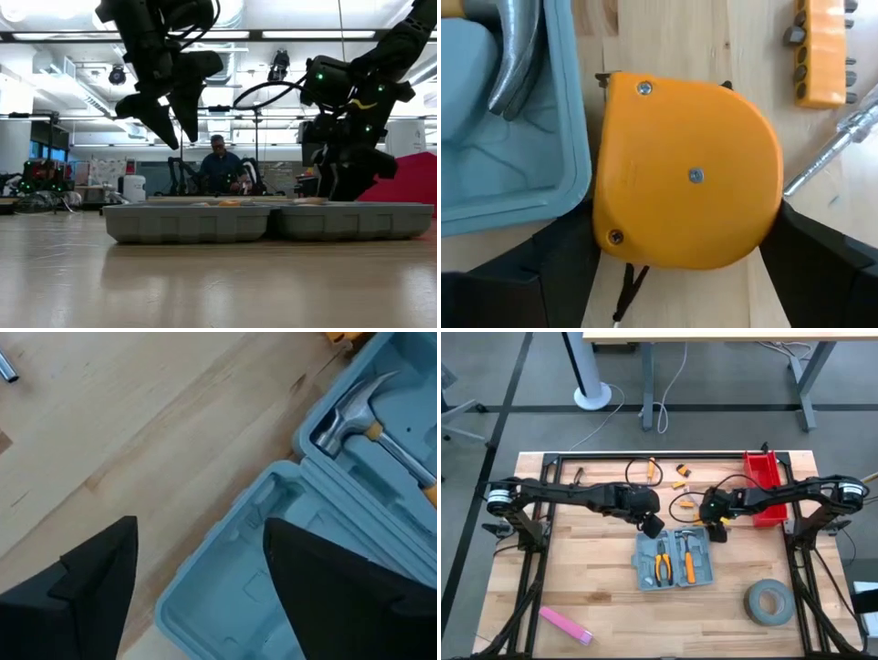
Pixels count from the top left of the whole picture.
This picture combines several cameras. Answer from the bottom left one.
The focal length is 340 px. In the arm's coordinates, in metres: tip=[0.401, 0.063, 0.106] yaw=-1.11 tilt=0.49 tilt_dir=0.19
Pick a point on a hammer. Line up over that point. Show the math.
Hammer: at (407, 458)
Going straight down, the gripper lands at: (170, 522)
Offset right in the image: about 0.149 m
Offset up in the image: about 0.039 m
Image right, in the arm's axes = (cos(yaw), sin(yaw)) = (cos(-1.11), sin(-1.11)) = (0.445, -0.896)
Image up, in the arm's axes = (-sin(yaw), cos(yaw)) = (0.896, 0.445)
Move = offset right * image right + offset up * image up = 0.149 * (0.445, -0.896) + 0.039 * (0.896, 0.445) = (0.101, -0.116) m
Target = tip + move = (0.401, 0.063) + (0.101, -0.116) = (0.502, -0.053) m
Distance to move = sqrt(0.101^2 + (-0.116)^2) = 0.154 m
Lined up already (within 0.02 m)? 0.154 >= 0.02, so no
